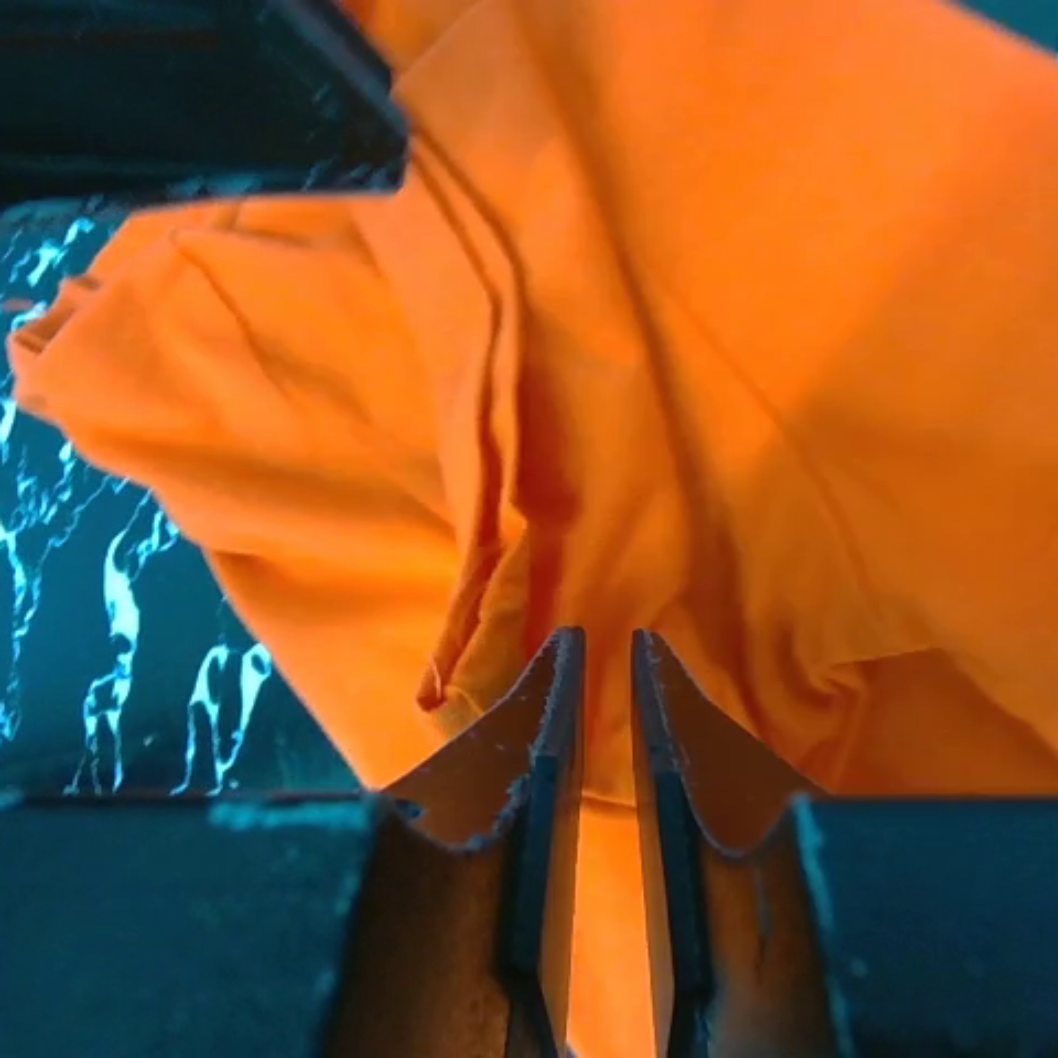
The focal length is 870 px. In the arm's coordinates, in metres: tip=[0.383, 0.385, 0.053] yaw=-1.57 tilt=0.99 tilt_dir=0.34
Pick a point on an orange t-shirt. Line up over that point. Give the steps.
Orange t-shirt: at (823, 342)
Going straight down, the gripper lands at: (663, 640)
Error right in the picture ≈ 0.032 m
Error up in the picture ≈ 0.057 m
Picture right, in the arm's axes = (cos(yaw), sin(yaw)) = (cos(-1.57), sin(-1.57)) = (0.001, -1.000)
Picture up, in the arm's axes = (-sin(yaw), cos(yaw)) = (1.000, 0.001)
Move = error right × picture right + error up × picture up = 0.032 × (0.001, -1.000) + 0.057 × (1.000, 0.001) = (0.057, -0.032) m
New position = tip + move = (0.383, 0.385) + (0.057, -0.032) = (0.440, 0.353) m
Distance to move = √(0.057² + (-0.032)²) = 0.065 m
Lined up before the move (within 0.02 m)? 0.065 ≥ 0.02, so no
